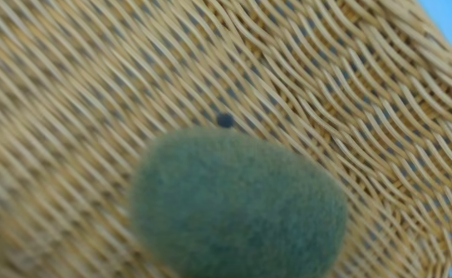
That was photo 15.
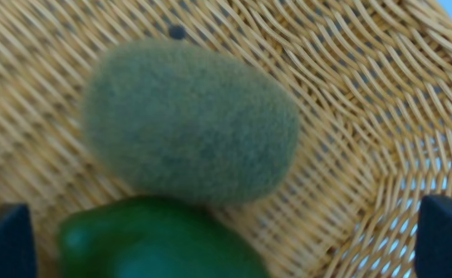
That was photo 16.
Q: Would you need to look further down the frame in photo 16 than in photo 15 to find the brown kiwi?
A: No.
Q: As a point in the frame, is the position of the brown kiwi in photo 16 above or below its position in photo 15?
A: Above.
